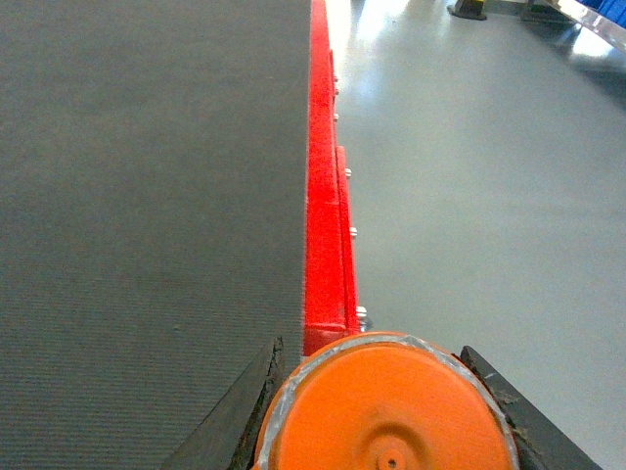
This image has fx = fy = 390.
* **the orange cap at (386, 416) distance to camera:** 2.5 inches
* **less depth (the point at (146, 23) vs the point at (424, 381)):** the point at (424, 381)
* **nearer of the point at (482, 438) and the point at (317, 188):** the point at (482, 438)
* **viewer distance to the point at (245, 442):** 2.5 inches
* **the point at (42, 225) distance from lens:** 12.1 inches
